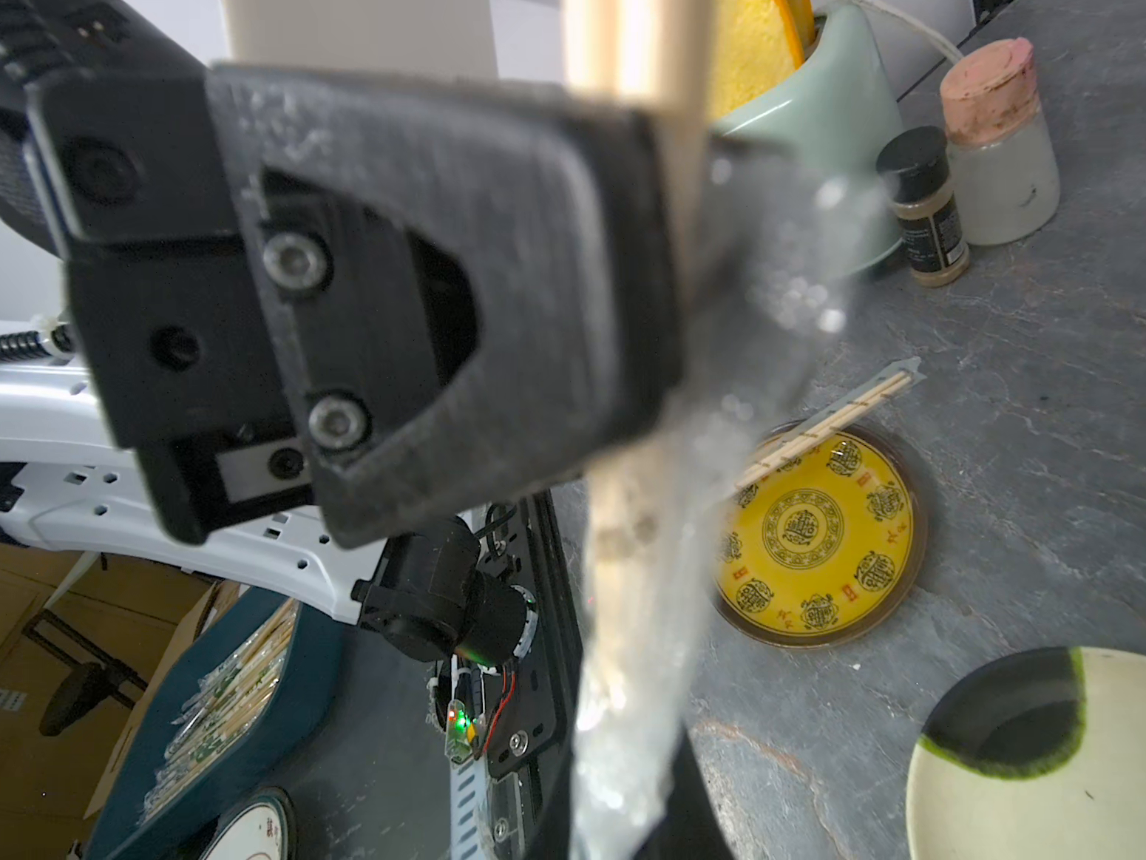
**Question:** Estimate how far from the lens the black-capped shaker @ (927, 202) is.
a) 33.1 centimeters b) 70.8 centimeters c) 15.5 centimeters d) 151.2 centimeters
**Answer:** a

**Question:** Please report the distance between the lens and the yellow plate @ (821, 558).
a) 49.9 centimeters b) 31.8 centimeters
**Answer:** b

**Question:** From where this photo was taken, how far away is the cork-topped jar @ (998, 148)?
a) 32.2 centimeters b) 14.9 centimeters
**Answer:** a

